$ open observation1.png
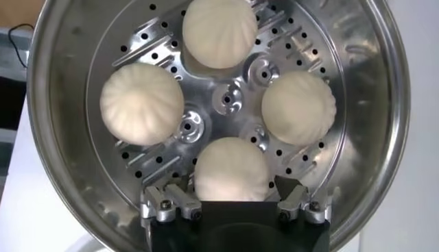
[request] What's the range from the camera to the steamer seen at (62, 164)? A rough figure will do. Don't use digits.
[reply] sixteen centimetres
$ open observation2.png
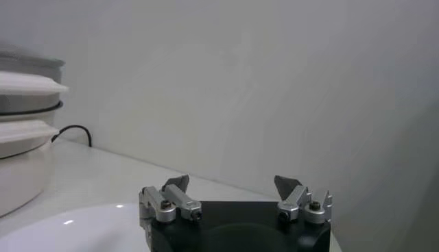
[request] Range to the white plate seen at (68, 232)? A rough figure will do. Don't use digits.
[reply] twenty-nine centimetres
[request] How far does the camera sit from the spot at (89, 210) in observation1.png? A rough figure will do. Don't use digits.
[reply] sixteen centimetres
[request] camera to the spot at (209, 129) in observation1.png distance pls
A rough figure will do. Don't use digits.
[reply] twenty-four centimetres
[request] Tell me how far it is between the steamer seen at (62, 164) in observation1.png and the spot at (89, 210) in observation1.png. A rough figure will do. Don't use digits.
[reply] four centimetres
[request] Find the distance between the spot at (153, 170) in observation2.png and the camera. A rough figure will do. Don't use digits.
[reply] fifty-six centimetres
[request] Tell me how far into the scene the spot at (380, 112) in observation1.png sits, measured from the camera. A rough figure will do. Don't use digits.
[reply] twenty centimetres
